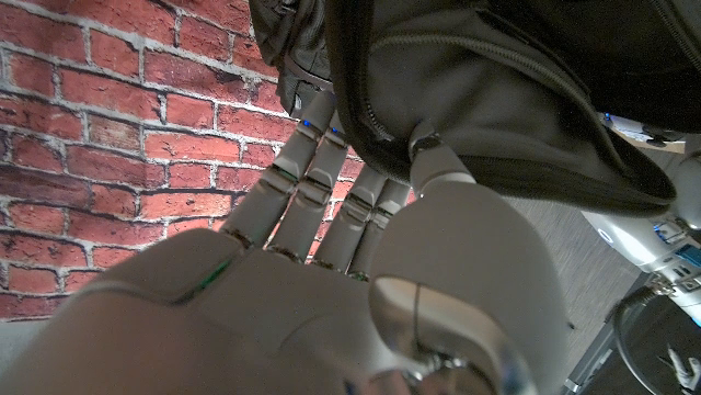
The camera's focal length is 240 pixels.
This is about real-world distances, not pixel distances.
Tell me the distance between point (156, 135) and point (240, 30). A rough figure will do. approximately 28 cm
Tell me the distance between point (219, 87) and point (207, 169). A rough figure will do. approximately 18 cm
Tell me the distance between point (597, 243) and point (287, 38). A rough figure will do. approximately 223 cm
